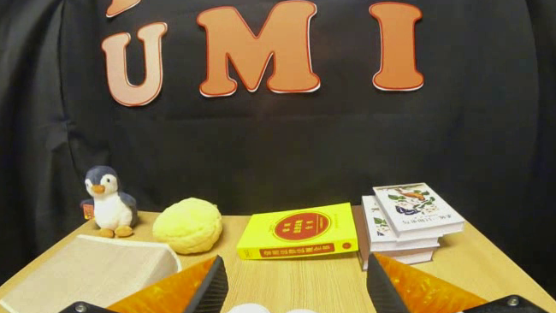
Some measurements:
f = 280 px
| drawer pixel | Not in view |
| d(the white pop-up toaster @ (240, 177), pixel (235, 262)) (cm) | No white pop-up toaster in this image |
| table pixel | (483, 275) |
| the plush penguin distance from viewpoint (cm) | 62 |
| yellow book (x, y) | (299, 231) |
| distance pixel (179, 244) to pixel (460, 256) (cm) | 56 |
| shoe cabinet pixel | Shoe cabinet not found |
